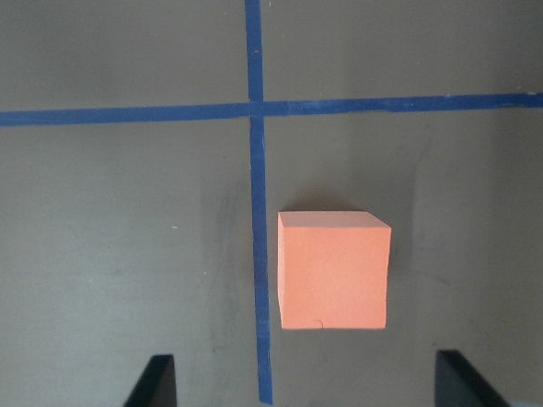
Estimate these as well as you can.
- Compute the norm of the vector from the point at (248, 180) to the point at (492, 75).
A: 0.389 metres
B: 0.846 metres
C: 0.179 metres
- C
- the point at (338, 311) further from lens than the point at (459, 156)
A: No
B: Yes
- A
- What's the distance to the point at (248, 180) from the camera position?
A: 0.153 metres
B: 0.578 metres
C: 1.125 metres
D: 0.297 metres
- D
- How far back from the lens is the point at (217, 101)?
A: 0.461 metres
B: 0.290 metres
- B
- Less than 0.1 metres from the camera: is that where the point at (231, 238) is?
A: Yes
B: No
- B
- dist the point at (217, 101) to the point at (231, 238)?
A: 0.168 metres
B: 0.094 metres
- B
